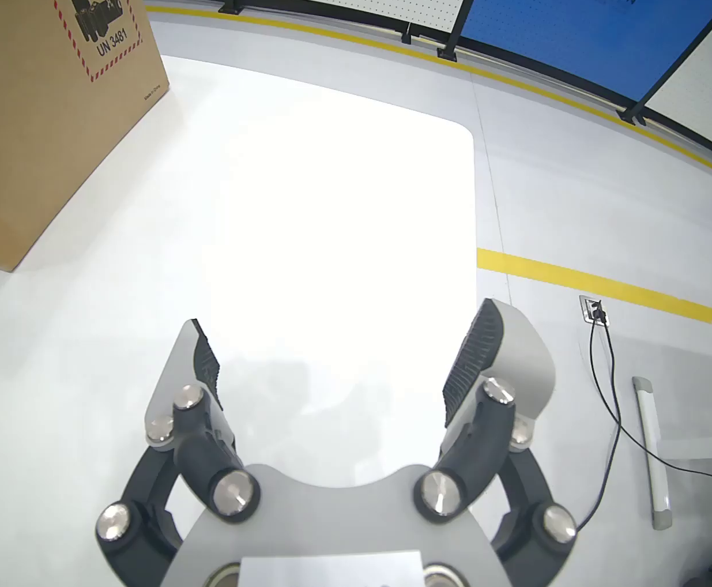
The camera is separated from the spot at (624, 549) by 29.6 inches.
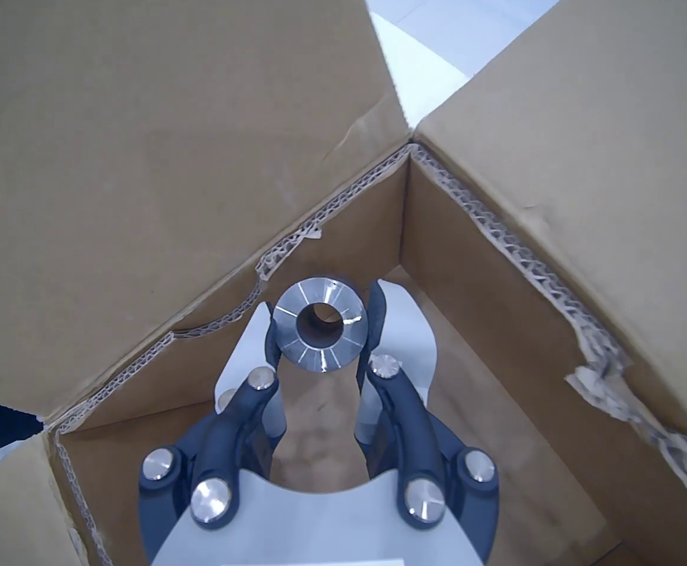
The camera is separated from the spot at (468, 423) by 9.3 inches.
